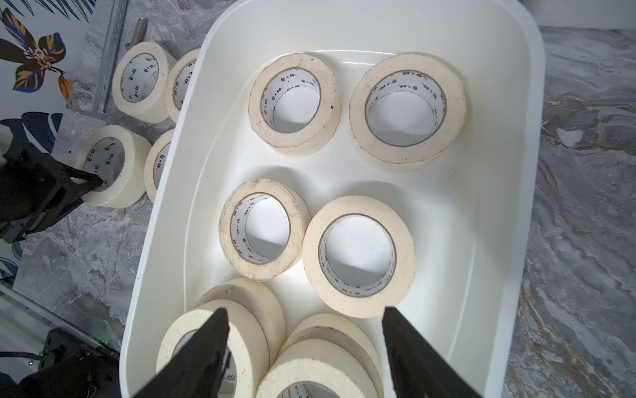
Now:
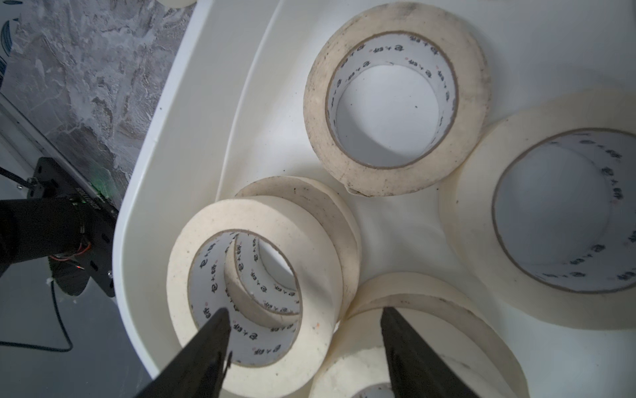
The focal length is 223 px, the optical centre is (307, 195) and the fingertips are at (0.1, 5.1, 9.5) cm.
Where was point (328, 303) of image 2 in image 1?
[247, 355]
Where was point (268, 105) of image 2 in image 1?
[205, 242]
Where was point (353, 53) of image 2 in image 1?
[237, 207]
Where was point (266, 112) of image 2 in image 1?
[205, 246]
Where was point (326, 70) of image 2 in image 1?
[226, 219]
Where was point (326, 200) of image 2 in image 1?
[244, 291]
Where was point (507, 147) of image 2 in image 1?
[315, 233]
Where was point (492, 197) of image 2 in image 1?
[318, 259]
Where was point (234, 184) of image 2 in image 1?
[194, 297]
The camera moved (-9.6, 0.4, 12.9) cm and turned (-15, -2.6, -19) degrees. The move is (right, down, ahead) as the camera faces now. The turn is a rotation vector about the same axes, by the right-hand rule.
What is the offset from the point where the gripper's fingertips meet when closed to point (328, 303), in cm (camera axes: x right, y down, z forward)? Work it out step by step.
Same point in image 1: (247, 355)
Lens distortion: small
Without the rotation = (247, 355) rotated by (15, 2.6, 19) degrees = (231, 257)
Disparity in x = 231 - 328 = -97 px
Pixels from centre = 231 - 307 = -76 px
Depth = (focal length * move right - pixels from centre * move ahead) / disparity = (223 * (-9.6) - (-76) * 12.9) / (-97) = (-2140.8 - (-980.4)) / (-97) = -1160.4 / (-97) = 12.0 cm
Right of the camera ≈ 1.1 cm
Down from the camera ≈ 5.5 cm
From the fingertips = (right, down, depth) - fingertips = (1.1, 5.5, 12.0) - (0.1, 5.1, 9.5) = (1.0, 0.4, 2.5) cm
Is that point where the fingertips would close? no
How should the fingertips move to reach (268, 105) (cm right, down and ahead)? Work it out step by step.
Same point in image 1: (205, 242)
Lens distortion: small
Without the rotation = (205, 242) rotated by (15, 2.6, 19) degrees = (217, 150)
Disparity in x = 217 - 268 = -51 px
Pixels from centre = 217 - 307 = -90 px
Depth = (focal length * move right - pixels from centre * move ahead) / disparity = (223 * (-9.6) - (-90) * 12.9) / (-51) = (-2140.8 - (-1161)) / (-51) = -979.8 / (-51) = 19.2 cm
Right of the camera ≈ -3.4 cm
Down from the camera ≈ -7.1 cm
From the fingertips = (right, down, depth) - fingertips = (-3.4, -7.1, 19.2) - (0.1, 5.1, 9.5) = (-3.5, -12.2, 9.7) cm
Is that point where the fingertips would close? no
